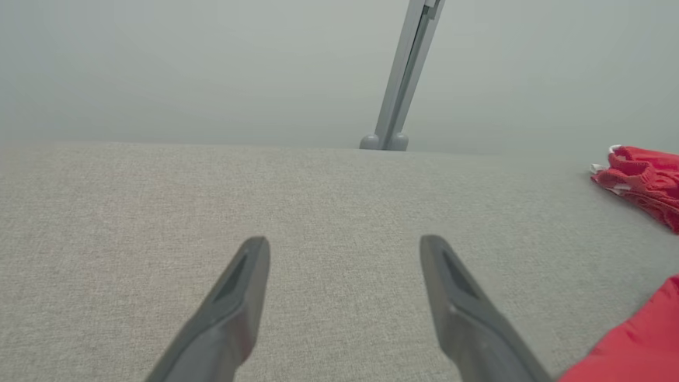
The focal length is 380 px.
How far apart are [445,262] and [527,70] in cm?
83.6

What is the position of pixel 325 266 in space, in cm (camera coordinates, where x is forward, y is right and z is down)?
(29.9, -1.0, 5.9)

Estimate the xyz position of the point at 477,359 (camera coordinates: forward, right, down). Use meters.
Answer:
(0.069, 0.025, 0.031)

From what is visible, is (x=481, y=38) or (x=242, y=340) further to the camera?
(x=481, y=38)

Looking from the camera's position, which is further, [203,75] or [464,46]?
[464,46]

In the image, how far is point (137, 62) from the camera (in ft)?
1.974

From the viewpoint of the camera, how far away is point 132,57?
0.596 metres

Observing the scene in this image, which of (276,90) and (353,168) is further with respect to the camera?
(276,90)

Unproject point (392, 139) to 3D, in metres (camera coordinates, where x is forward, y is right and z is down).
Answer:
(0.831, 0.115, -0.111)

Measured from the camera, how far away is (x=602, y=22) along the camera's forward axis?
744 millimetres

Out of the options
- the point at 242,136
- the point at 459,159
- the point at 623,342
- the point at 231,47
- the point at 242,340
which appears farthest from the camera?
the point at 242,136

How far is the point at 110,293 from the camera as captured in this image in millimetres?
253

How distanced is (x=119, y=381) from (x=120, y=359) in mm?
13

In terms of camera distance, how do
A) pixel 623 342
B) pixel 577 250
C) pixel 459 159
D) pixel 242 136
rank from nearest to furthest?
pixel 623 342 < pixel 577 250 < pixel 459 159 < pixel 242 136

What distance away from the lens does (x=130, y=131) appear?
66.1 cm

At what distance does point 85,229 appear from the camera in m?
0.297

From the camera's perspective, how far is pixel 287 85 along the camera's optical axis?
0.687 metres

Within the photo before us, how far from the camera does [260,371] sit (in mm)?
228

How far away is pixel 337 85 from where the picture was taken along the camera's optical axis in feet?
2.338

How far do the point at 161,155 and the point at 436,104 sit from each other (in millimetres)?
575

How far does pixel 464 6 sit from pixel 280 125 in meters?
0.396

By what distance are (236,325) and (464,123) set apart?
2.770ft

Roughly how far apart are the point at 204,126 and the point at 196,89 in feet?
0.230
